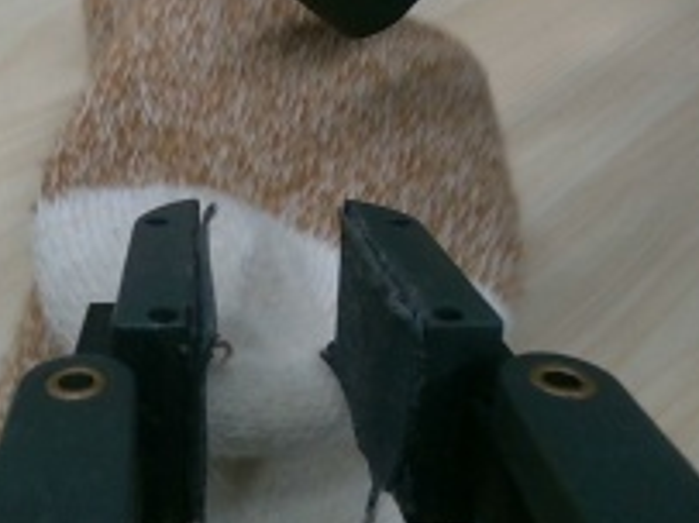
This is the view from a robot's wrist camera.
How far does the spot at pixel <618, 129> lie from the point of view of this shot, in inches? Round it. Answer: 11 inches
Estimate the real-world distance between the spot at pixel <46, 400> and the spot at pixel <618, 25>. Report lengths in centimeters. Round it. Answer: 30 centimeters
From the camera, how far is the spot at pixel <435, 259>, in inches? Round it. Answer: 4 inches
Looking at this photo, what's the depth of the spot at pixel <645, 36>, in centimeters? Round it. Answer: 31 centimeters
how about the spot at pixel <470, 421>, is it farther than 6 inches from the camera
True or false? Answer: False
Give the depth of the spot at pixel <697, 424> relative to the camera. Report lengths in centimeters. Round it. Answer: 21 centimeters
